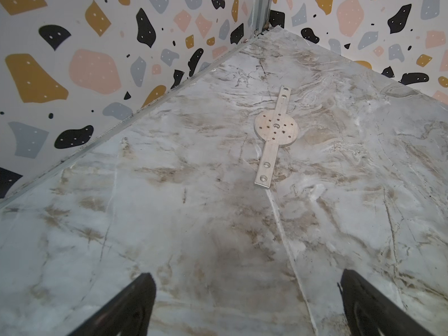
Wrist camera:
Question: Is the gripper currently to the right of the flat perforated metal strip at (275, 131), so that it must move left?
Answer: No.

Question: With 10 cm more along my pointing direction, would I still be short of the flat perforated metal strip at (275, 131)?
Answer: Yes.

